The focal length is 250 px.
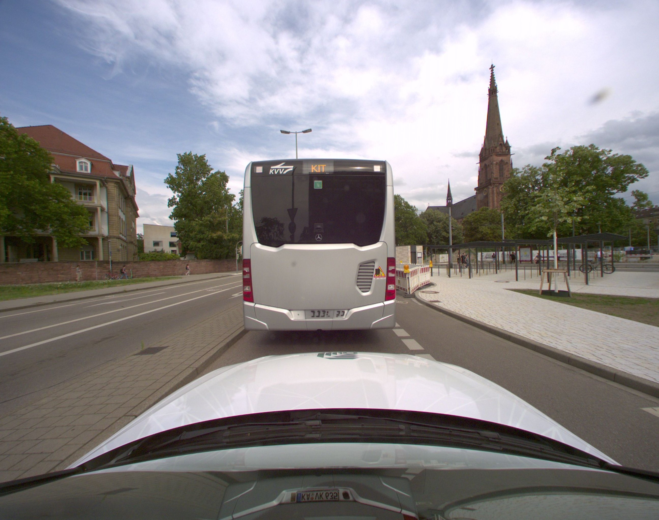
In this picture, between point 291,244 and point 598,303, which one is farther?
point 598,303

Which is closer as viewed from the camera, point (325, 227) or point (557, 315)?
point (325, 227)

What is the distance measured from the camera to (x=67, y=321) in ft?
25.1

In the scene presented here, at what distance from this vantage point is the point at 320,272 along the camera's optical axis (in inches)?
155

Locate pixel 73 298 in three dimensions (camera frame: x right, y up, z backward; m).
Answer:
(-14.75, -2.21, -13.93)

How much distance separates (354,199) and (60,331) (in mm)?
8425

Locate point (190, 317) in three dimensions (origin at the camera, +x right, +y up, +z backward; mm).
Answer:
(-4164, -1682, -7158)

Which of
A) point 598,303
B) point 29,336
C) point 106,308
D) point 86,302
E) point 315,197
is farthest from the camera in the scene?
point 86,302

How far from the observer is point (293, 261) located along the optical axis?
3928 millimetres

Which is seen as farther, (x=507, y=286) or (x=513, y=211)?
(x=513, y=211)

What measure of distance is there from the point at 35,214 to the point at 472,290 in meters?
45.7

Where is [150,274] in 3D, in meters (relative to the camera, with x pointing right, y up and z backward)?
(-24.35, -2.12, -32.62)

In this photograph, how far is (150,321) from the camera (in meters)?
7.00

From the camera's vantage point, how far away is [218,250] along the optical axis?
133 feet

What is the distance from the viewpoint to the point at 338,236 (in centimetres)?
395

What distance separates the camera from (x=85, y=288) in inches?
763

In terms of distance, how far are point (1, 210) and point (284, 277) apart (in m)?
35.0

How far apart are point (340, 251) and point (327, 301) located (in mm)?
862

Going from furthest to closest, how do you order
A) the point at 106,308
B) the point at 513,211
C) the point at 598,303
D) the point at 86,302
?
the point at 513,211, the point at 86,302, the point at 106,308, the point at 598,303

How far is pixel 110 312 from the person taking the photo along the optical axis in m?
8.83

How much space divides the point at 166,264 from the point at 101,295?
2098 centimetres

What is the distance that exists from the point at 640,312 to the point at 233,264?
162 feet

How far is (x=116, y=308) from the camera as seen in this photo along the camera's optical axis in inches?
392
